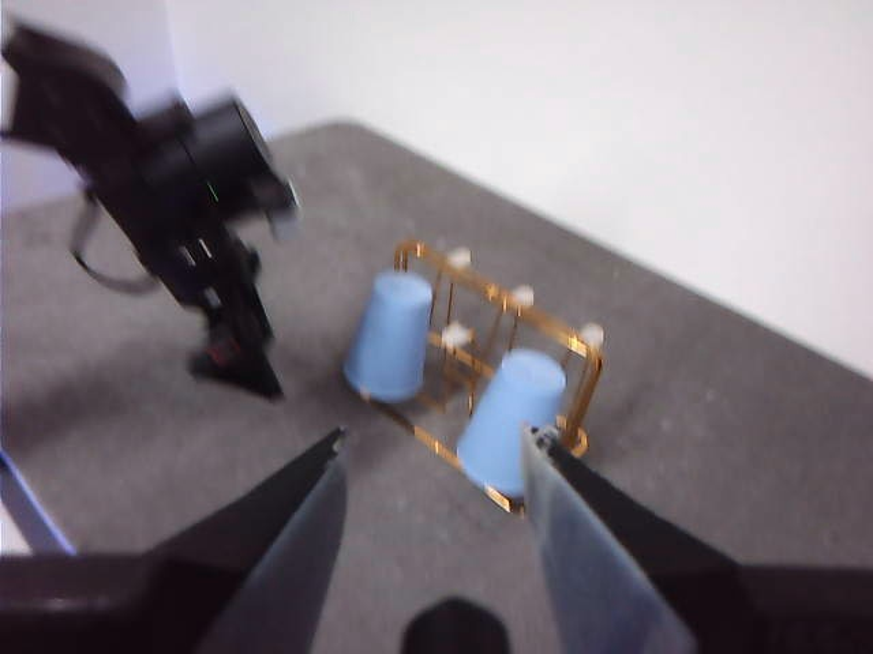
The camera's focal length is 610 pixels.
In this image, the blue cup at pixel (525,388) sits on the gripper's right.
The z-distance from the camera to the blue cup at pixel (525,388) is 48.6 cm.
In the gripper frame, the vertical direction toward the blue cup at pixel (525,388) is down.
